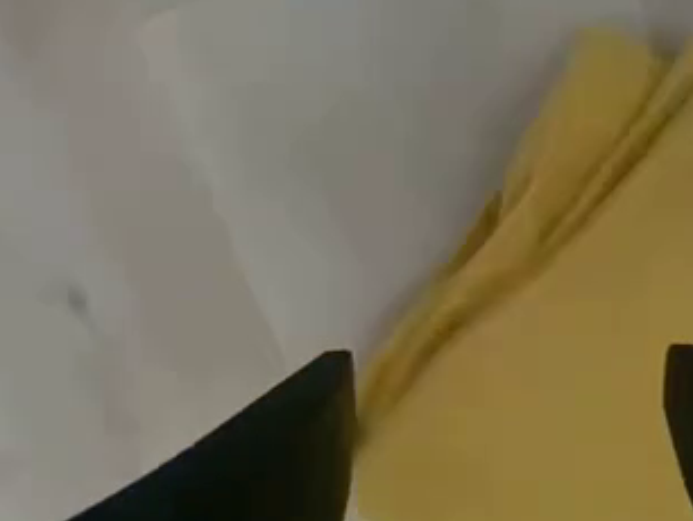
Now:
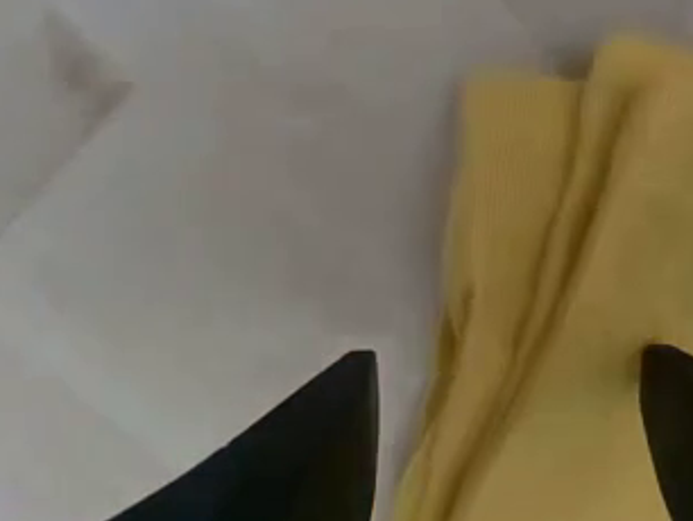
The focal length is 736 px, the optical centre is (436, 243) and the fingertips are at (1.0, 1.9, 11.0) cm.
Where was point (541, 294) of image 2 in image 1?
[580, 201]
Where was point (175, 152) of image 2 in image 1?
out of view
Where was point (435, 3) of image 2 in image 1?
out of view
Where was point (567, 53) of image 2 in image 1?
[664, 37]
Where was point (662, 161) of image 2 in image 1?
out of view
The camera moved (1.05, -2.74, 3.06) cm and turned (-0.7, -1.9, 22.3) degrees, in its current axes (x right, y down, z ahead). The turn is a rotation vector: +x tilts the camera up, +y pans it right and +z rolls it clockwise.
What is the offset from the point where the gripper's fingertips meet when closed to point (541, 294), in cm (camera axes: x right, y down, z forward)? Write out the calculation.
In image 1: (580, 201)
Lens distortion: small
Corrected for the turn = (580, 201) rotated by (0.7, 1.9, -22.3) degrees = (576, 135)
Parallax in y = 135 - 294 = -159 px
Pixels from centre = 135 - 243 = -108 px
Depth = (focal length × move down - pixels from centre × move ahead) / parallax = (736 × (-2.74) - (-108) × 3.06) / (-159) = (-2016.64 - (-330.48)) / (-159) = -1686.16 / (-159) = 10.6 cm
Right of the camera = (x - centre x) × depth / focal length = (541 - 436) × 10.6 / 736 = 1.5 cm
Down from the camera = (y - centre y) × depth / focal length = (294 - 243) × 10.6 / 736 = 0.7 cm
From the fingertips = (right, down, depth) - fingertips = (1.5, 0.7, 10.6) - (1.0, 1.9, 11.0) = (0.5, -1.2, -0.4) cm
Would the fingertips close on that exact spot? maybe
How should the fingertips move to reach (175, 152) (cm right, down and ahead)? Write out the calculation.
In image 1: out of view, so can't triangulate
Depth ≈ 11.0 cm
Right of the camera = (x - centre x) × depth / focal length = (175 - 436) × 11.0 / 736 = -3.9 cm
Down from the camera = (y - centre y) × depth / focal length = (152 - 243) × 11.0 / 736 = -1.4 cm
From the fingertips = (right, down, depth) - fingertips = (-3.9, -1.4, 11.0) - (1.0, 1.9, 11.0) = (-4.9, -3.3, 0.0) cm
Would the fingertips close on that exact spot? no
